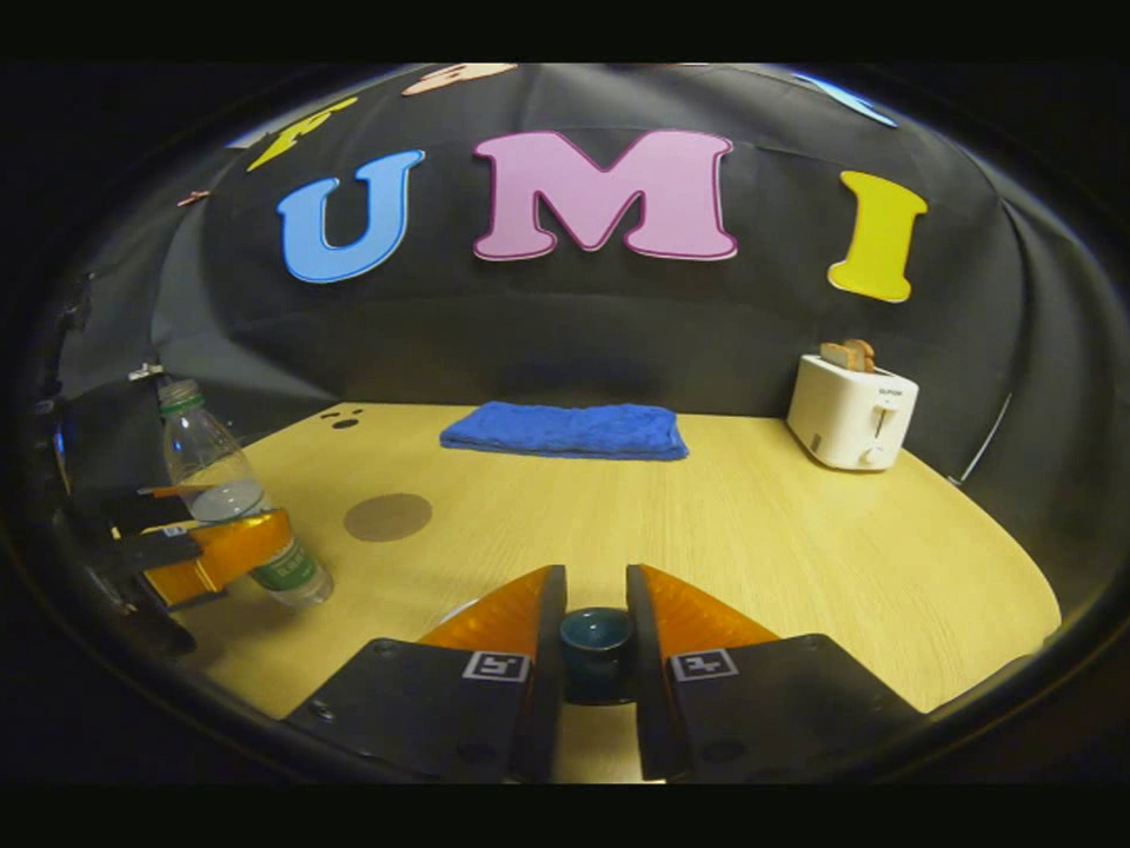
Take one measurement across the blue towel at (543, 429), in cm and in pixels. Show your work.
Actual size ≈ 35.5 cm
Endpoints: (449, 427), (678, 433)
Size in the image = √((678 - 449)² + (433 - 427)²) = 229 px
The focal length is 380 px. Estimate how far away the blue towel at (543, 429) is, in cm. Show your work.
Distance = focal length · actual size / size in the image = 380 · 35.5 / 229 = 58.9 cm
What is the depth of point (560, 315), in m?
0.586
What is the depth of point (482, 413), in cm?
62.8
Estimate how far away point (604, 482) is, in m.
0.452
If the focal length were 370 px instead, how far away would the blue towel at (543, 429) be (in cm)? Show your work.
Distance = focal length · actual size / size in the image = 370 · 35.5 / 229 = 57.4 cm
